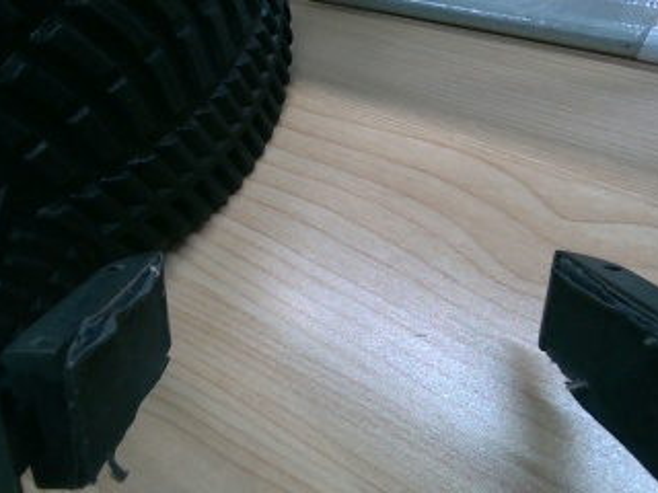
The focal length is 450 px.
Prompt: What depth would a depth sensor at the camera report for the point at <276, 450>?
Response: About 4.4 inches

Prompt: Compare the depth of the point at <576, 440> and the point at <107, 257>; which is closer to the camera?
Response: The point at <576, 440>

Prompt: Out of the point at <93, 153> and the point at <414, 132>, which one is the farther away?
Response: The point at <414, 132>

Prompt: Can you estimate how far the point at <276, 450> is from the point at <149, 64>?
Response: About 4.3 inches

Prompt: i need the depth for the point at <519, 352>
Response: About 4.6 inches

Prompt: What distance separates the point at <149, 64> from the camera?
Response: About 4.7 inches

